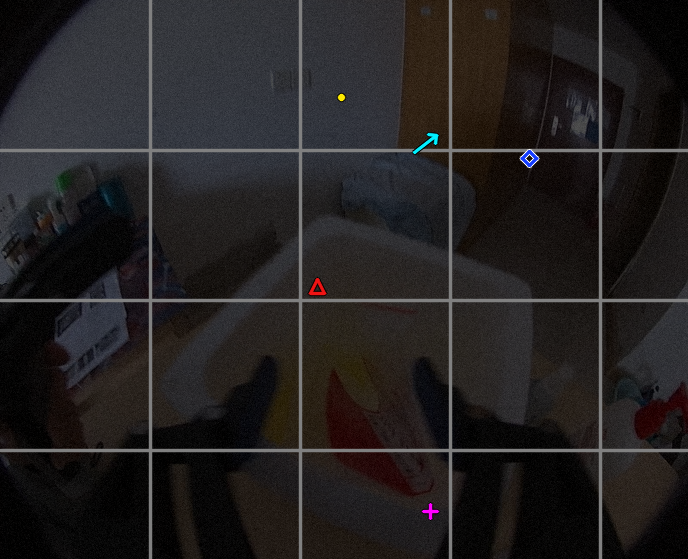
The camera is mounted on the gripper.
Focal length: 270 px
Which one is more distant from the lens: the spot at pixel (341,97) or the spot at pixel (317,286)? spot at pixel (341,97)
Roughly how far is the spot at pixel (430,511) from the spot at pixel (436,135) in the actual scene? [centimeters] 156.6
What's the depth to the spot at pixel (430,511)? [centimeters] 7.2
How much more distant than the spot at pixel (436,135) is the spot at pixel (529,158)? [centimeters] 104.5
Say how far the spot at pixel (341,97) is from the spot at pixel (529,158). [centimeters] 266.9
